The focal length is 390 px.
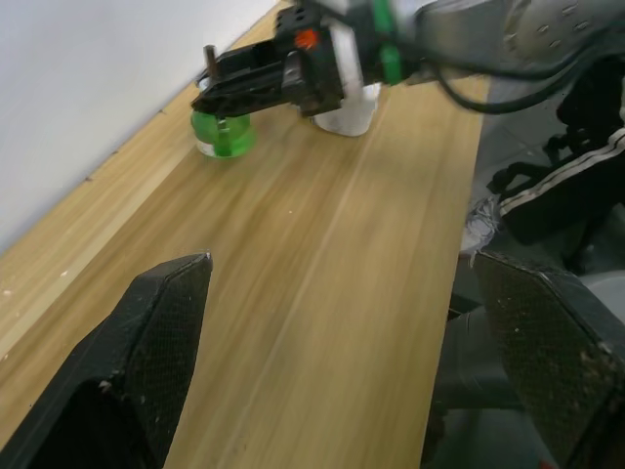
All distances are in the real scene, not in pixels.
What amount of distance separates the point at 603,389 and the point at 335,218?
26.7 cm

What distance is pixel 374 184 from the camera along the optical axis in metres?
0.351

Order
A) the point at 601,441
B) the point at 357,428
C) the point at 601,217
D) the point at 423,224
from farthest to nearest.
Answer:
the point at 601,217 → the point at 423,224 → the point at 357,428 → the point at 601,441

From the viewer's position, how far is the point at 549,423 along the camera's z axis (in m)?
0.072

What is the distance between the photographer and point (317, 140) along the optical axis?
0.377 m

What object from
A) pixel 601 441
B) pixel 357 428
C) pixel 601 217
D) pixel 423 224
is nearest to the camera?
pixel 601 441

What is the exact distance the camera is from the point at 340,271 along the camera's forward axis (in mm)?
295

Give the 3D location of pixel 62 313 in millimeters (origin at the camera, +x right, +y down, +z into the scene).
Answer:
(-166, 53, 255)

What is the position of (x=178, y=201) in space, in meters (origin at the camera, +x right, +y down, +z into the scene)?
(-0.111, -0.026, 0.318)

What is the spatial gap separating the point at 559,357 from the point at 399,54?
21.8cm

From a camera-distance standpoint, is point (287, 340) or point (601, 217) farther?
point (601, 217)

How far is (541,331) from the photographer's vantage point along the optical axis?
0.074 m

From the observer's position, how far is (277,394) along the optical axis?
241 mm

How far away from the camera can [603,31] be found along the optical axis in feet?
0.695

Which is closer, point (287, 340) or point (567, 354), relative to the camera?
point (567, 354)

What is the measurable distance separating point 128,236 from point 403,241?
0.710ft

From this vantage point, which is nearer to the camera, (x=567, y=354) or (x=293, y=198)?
(x=567, y=354)

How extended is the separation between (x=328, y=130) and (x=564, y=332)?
0.333 metres

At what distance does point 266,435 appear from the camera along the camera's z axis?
22.8cm

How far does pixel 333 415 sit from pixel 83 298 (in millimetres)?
184

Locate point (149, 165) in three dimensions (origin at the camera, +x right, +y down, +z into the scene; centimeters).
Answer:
(-14.3, -6.0, 33.8)

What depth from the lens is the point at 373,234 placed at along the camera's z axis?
0.317 meters

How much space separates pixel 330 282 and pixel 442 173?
0.166m
